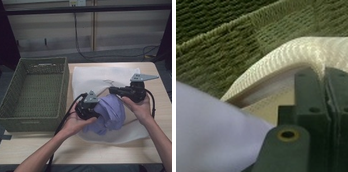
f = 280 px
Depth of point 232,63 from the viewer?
31.9cm
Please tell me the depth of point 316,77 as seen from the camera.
11.0cm
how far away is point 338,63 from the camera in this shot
15.4cm
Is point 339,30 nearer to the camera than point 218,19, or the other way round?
point 339,30
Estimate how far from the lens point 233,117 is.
10.3cm
